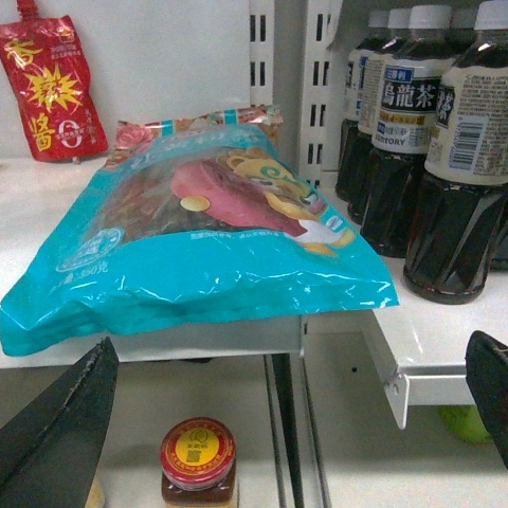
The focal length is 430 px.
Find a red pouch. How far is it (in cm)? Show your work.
Pixel: (46, 90)
Edge pixels: (14, 93), (88, 67)
Size in the image = √((88 − 14)² + (93 − 67)²) = 78 px
Actual size ≈ 8.8 cm
Depth = focal length × actual size / size in the image = 430 × 8.8 / 78 = 48.5 cm
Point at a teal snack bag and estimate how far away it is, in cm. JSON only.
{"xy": [200, 243], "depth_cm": 24.0}
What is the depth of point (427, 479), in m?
0.473
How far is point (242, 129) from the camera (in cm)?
41.0
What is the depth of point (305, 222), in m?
0.271
